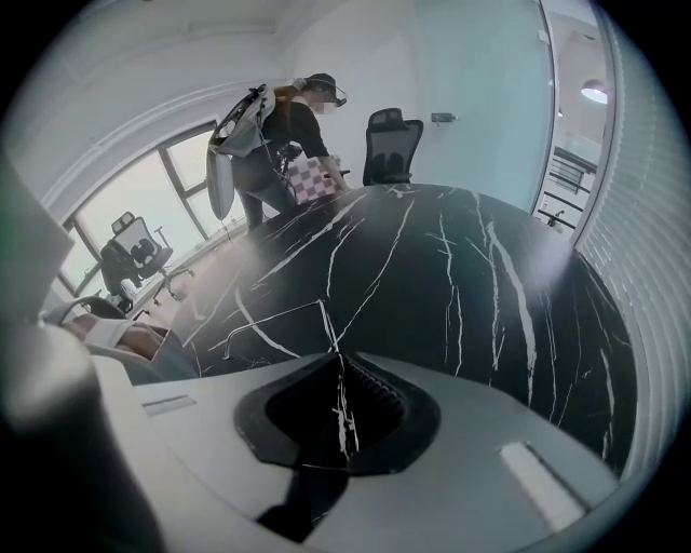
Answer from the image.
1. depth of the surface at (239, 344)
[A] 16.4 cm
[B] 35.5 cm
[A] 16.4 cm
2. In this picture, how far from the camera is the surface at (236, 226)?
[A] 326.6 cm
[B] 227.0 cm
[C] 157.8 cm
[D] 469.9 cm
[B] 227.0 cm
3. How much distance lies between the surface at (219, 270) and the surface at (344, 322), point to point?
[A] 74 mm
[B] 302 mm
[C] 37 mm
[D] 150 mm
[B] 302 mm
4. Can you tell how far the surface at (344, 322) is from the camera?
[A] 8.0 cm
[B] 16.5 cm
[B] 16.5 cm
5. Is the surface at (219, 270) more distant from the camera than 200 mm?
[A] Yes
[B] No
[A] Yes
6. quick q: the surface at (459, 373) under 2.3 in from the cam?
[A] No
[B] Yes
[A] No
